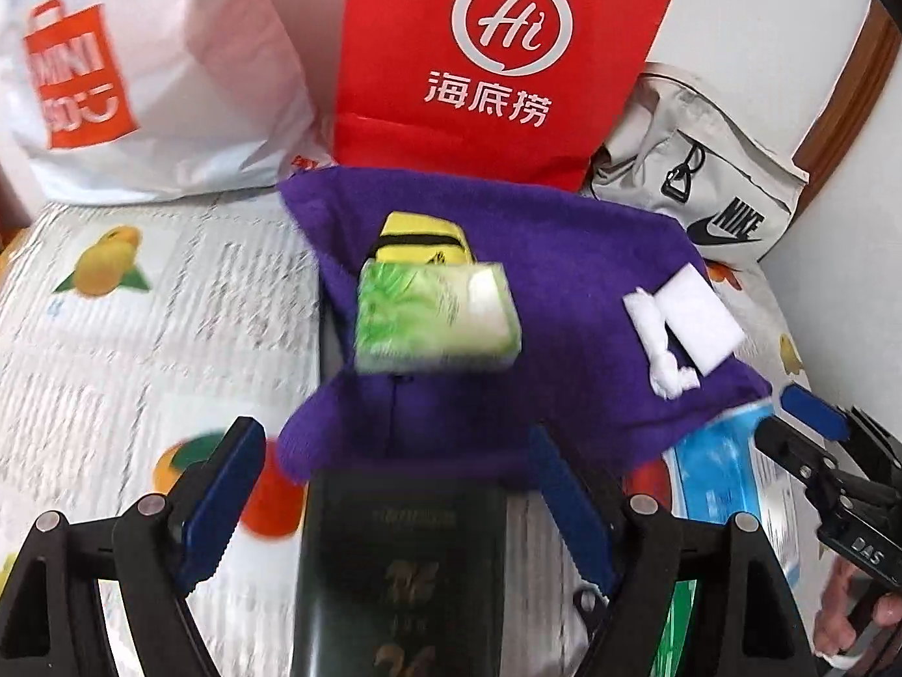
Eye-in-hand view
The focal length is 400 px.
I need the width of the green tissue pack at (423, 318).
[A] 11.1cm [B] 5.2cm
B

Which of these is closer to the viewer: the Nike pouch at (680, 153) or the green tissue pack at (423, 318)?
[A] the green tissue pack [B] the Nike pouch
A

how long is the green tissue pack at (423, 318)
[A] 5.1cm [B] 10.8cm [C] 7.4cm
C

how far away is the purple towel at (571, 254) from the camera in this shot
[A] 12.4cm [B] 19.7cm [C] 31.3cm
C

